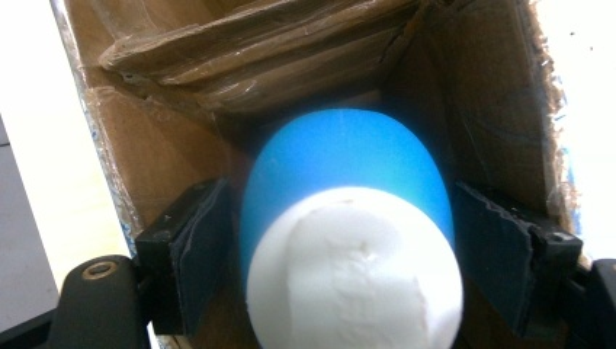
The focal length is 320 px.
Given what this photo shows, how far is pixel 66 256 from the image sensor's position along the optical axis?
279 mm

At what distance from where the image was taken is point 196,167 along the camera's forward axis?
109 mm

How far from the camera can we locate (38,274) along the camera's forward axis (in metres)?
0.972

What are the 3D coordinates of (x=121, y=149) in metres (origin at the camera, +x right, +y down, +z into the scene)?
(-0.048, -0.007, 0.080)

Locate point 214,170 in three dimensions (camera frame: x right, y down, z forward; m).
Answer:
(-0.037, -0.002, 0.125)

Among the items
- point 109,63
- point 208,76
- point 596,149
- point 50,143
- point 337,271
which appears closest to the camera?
point 337,271

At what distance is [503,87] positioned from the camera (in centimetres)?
7.9

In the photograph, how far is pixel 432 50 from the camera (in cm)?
11.4

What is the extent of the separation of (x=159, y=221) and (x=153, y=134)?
36mm

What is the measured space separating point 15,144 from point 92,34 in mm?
286

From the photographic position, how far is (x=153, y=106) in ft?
0.326

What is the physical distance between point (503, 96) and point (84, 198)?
31.5cm

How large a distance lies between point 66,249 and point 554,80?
353 millimetres

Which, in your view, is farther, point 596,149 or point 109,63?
point 596,149

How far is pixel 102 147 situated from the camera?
7.7 centimetres

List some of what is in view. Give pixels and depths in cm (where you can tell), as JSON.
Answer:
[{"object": "cup", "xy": [342, 167]}, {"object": "box", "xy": [182, 51], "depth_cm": 8.8}]

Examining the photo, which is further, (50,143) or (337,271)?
(50,143)

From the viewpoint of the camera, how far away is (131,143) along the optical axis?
85 mm
